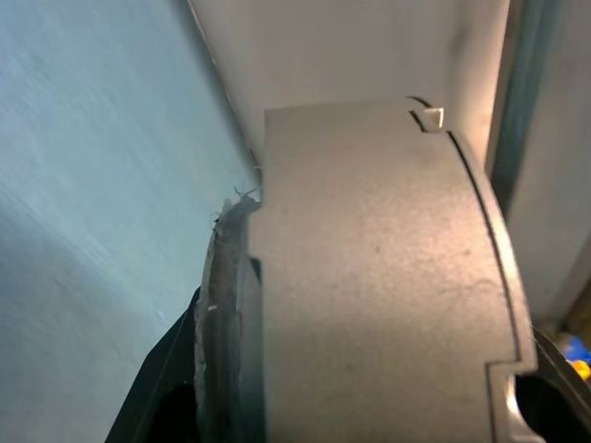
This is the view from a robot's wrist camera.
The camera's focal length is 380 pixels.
Prompt: How far is point (287, 360) from me, looking through this camera? Tell me briefly.
Response: Maybe 5.6 centimeters.

Prompt: Looking at this photo, what's the depth of point (420, 177)? Tell me briefly.
Response: Somewhere near 6.3 centimeters.

Prompt: Along the viewing direction, how far away is point (361, 344)? Tell me briefly.
Response: Looks like 5.5 centimeters.

Prompt: How far does point (271, 185) lie from the point of view of this shot? Tell me briefly.
Response: Estimated at 6.5 centimeters.

